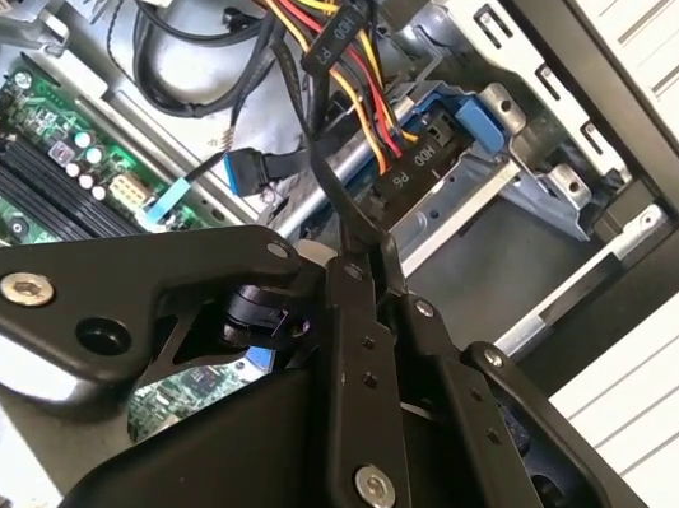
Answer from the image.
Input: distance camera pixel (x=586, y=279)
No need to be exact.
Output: about 17 centimetres
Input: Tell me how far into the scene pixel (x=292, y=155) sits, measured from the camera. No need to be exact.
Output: about 23 centimetres
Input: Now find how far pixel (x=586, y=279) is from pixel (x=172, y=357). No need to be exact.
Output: about 14 centimetres
